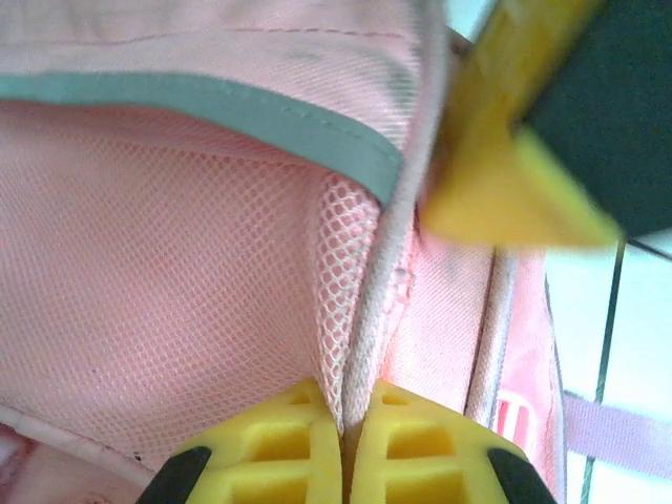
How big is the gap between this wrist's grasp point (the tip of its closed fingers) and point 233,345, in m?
0.03

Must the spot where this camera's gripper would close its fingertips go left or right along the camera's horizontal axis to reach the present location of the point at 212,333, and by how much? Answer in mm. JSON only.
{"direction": "left", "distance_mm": 31}

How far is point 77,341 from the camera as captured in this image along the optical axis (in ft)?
0.36

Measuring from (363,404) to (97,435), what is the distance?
0.08 m

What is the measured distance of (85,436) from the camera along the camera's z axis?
0.10m

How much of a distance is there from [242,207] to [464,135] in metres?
0.05

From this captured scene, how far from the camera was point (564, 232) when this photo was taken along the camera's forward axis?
0.256ft

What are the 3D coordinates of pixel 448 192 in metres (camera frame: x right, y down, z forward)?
(0.025, -0.013, 0.089)

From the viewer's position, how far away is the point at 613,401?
0.668 feet

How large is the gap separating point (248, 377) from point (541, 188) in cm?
7.4

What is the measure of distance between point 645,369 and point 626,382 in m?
0.01

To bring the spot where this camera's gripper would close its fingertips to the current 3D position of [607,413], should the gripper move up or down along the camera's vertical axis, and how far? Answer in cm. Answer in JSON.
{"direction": "down", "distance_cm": 4.4}

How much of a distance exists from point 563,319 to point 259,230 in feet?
0.63

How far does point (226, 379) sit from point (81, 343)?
0.04 m

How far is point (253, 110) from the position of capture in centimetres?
7.9

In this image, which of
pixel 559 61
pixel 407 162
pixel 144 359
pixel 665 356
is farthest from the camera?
pixel 665 356

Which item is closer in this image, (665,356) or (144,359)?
(144,359)

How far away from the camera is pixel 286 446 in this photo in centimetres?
7.2

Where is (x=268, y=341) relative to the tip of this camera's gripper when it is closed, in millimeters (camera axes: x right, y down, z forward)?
(-16, -14, 1)

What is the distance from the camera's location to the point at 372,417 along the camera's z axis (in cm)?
7.4

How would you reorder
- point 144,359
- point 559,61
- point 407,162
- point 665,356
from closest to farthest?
point 559,61 < point 407,162 < point 144,359 < point 665,356

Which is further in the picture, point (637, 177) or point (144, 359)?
point (144, 359)

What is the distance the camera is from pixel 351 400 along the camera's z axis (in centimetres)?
7.2

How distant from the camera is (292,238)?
0.279ft

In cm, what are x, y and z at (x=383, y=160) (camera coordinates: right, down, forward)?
(0.9, -1.8, 7.8)

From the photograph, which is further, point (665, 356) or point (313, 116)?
point (665, 356)

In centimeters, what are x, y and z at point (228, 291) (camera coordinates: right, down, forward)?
(-2.5, 0.9, 9.9)
